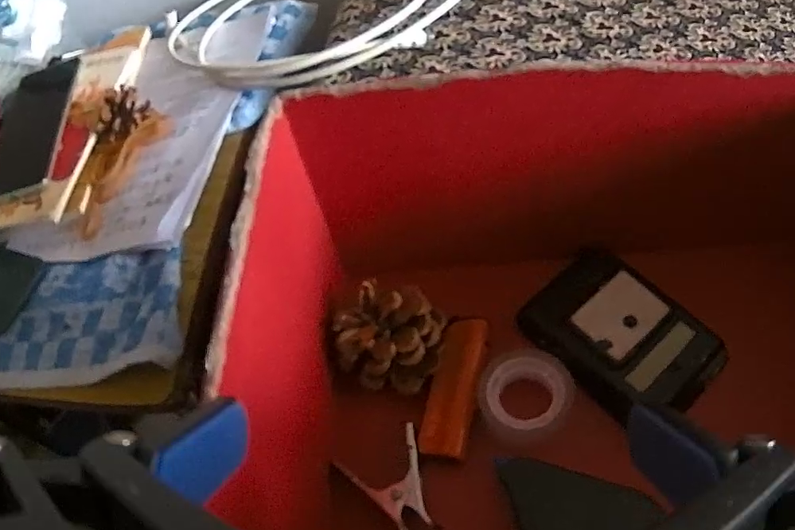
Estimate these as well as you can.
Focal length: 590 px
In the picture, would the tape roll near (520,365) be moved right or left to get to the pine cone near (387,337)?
left

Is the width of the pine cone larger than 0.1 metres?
No

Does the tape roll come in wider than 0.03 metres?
Yes

